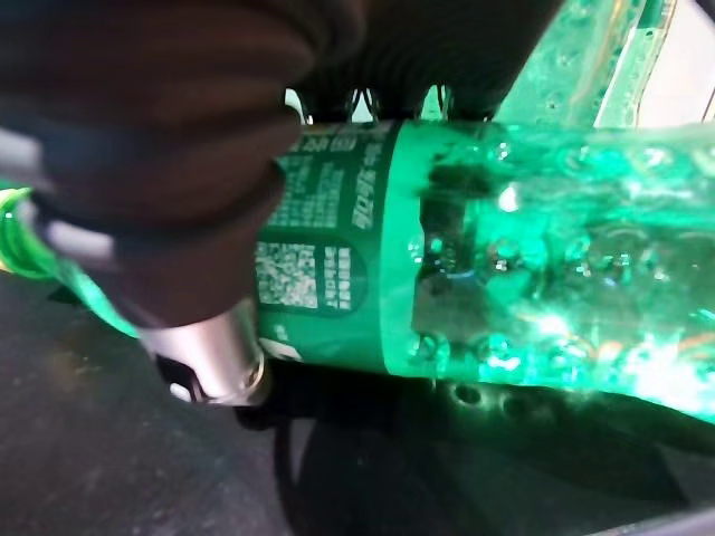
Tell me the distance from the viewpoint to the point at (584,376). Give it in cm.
About 7.6 cm from the camera.
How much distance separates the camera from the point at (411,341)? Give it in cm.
I'd say 8.0 cm.
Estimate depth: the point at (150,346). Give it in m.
Looks like 0.071 m.
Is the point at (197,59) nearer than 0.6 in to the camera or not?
Nope.
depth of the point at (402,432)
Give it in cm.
I'd say 10.1 cm.
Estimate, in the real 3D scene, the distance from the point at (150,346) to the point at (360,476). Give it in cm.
Looks like 6.2 cm.
